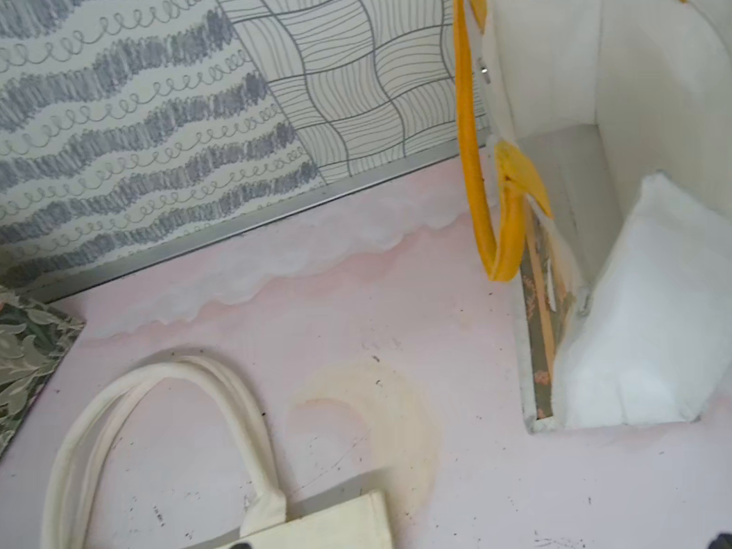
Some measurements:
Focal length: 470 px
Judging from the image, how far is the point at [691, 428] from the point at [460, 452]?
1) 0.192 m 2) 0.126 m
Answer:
1)
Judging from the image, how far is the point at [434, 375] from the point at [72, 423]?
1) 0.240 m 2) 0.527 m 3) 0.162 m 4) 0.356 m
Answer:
4)
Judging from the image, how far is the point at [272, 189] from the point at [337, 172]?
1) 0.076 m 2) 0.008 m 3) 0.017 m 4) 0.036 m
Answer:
1)
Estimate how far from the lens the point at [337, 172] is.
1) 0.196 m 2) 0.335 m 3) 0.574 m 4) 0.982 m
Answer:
3)
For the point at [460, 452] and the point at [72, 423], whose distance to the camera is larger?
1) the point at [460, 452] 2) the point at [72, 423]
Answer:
2)
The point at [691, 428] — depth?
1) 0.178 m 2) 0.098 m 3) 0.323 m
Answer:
3)
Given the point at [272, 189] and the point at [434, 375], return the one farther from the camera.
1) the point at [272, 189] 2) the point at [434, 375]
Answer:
1)
